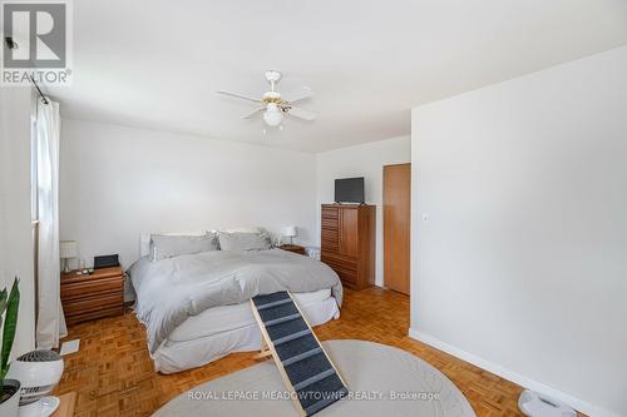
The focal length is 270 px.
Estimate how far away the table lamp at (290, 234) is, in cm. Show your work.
Edge pixels: (291, 225), (291, 244)
True size ~ 37.0 cm
Size in pixels = 244 - 225 = 19 px
Distance = focal length * true size / size in pixels = 270 * 37.0 / 19 = 525.8 cm
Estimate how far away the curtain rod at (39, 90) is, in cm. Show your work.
Edge pixels: (29, 76), (48, 104)
True size ~ 31.0 cm
Size in pixels = sqrt((48 - 29)**2 + (104 - 76)**2) = 34 px
Distance = focal length * true size / size in pixels = 270 * 31.0 / 34 = 246.2 cm
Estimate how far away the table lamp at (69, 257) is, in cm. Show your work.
Edge pixels: (68, 240), (68, 271)
True size ~ 38.2 cm
Size in pixels = 271 - 240 = 31 px
Distance = focal length * true size / size in pixels = 270 * 38.2 / 31 = 332.7 cm
